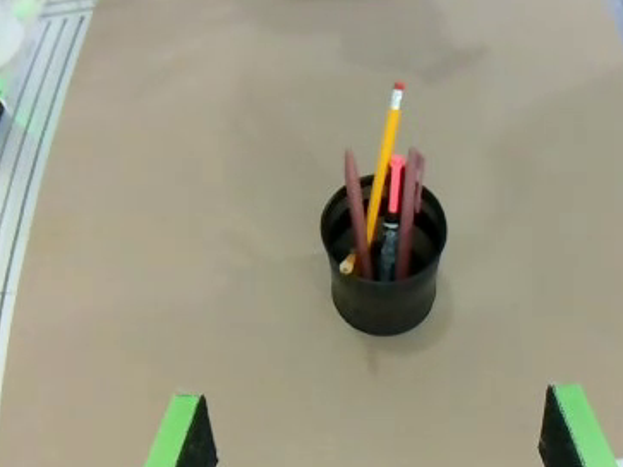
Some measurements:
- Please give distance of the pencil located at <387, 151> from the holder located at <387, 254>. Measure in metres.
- 0.072 m.
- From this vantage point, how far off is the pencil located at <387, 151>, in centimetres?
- 41.0 cm.
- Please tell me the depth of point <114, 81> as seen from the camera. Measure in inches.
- 24.9 in.
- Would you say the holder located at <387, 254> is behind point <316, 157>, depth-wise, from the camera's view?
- No.
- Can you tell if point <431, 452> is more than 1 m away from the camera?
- No.
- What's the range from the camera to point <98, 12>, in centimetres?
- 69.4 cm.
